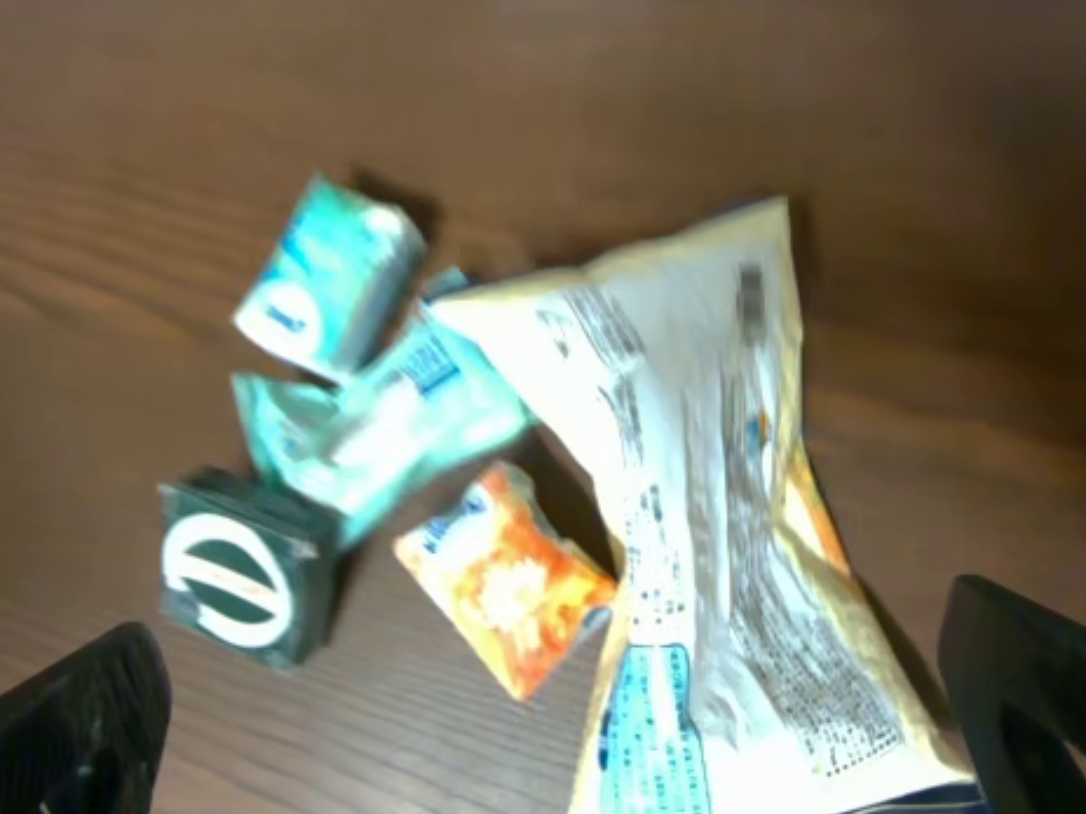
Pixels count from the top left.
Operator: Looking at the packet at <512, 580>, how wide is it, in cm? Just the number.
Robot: 6.2
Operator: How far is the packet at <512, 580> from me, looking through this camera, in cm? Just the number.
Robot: 25.6
